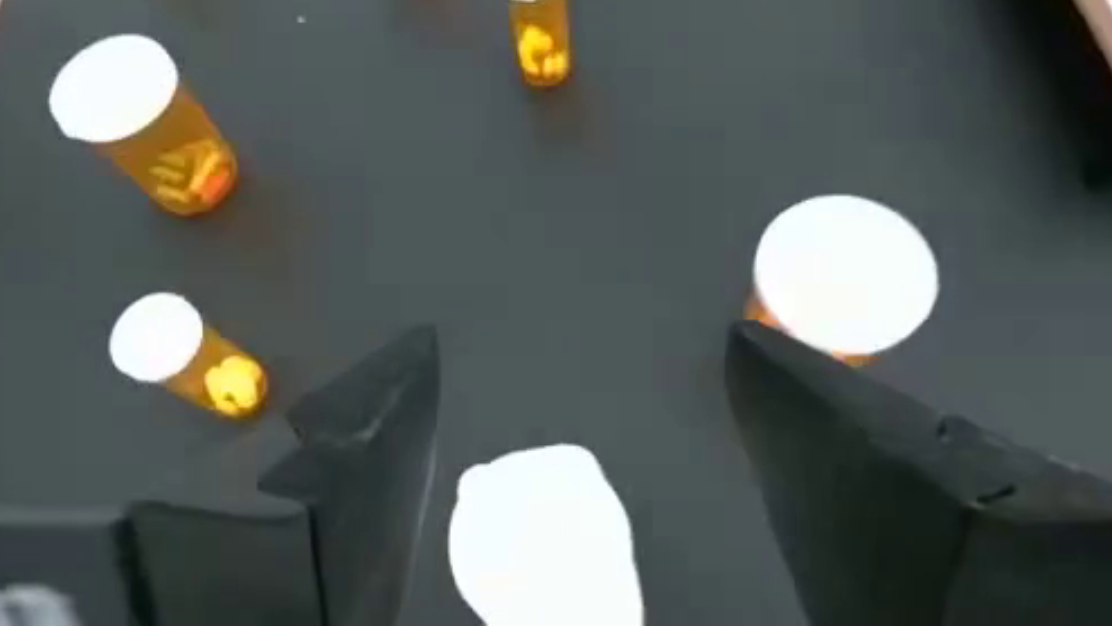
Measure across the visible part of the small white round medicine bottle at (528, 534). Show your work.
Actual span ≈ 4.1 cm
Endpoints: (449, 534), (631, 534)
Span in the image = 631 - 449 = 182 px
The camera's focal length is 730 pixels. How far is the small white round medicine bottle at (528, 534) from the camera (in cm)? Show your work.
Distance from the camera = focal length × actual span / span in the image = 730 × 4.1 / 182 = 16.4 cm
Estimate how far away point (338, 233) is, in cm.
30.1
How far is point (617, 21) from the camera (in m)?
0.335
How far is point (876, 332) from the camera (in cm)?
19.0
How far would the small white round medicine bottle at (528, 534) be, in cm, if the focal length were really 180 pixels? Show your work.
Distance from the camera = focal length × actual span / span in the image = 180 × 4.1 / 182 = 4.1 cm
